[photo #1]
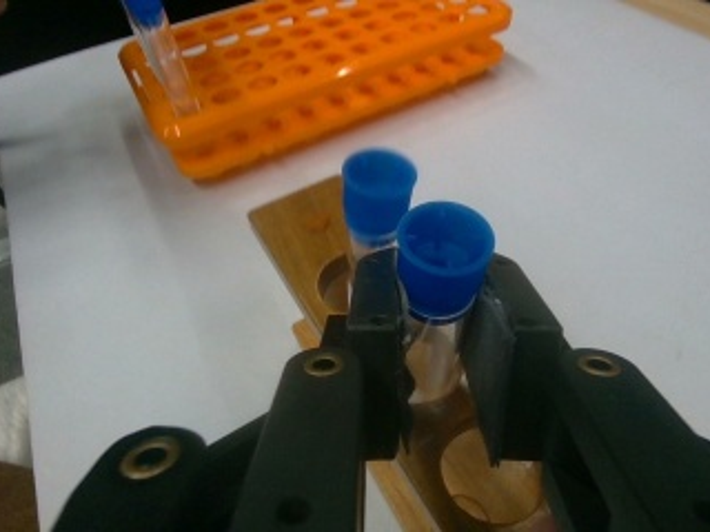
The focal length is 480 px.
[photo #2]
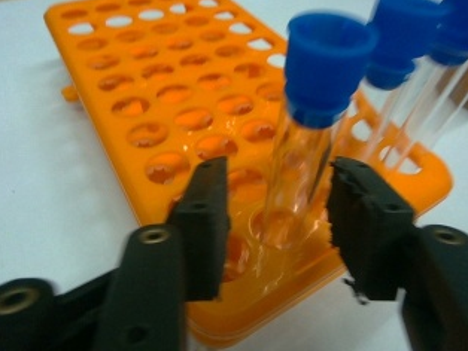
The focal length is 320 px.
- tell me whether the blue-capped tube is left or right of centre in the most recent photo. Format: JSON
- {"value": "right"}
